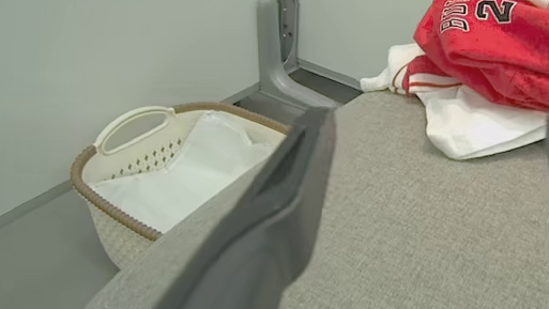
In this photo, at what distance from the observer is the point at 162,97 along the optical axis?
840mm

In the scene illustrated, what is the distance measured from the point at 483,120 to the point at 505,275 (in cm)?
11.8

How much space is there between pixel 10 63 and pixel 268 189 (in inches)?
25.57

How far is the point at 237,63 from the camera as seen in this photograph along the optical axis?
3.042 feet

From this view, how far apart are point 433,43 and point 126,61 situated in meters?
0.510

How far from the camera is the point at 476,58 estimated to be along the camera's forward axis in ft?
1.054

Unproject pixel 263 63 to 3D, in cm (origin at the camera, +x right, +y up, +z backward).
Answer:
(-1.7, 16.5, -97.1)

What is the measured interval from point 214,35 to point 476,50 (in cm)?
60.4

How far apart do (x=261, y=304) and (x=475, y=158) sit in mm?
294

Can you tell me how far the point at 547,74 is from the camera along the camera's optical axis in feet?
0.980

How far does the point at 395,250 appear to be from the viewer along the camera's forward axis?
11.09 inches

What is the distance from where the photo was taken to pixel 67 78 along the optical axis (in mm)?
718

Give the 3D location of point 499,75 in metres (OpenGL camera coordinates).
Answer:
(0.145, 0.051, -0.318)

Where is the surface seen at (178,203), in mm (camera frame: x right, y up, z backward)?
(-116, -60, -734)

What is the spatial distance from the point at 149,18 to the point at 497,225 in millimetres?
609

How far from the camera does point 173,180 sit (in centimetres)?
77.1

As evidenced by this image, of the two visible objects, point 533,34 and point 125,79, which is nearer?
point 533,34

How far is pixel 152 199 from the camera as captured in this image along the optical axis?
74.3cm

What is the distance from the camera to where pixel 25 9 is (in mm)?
647
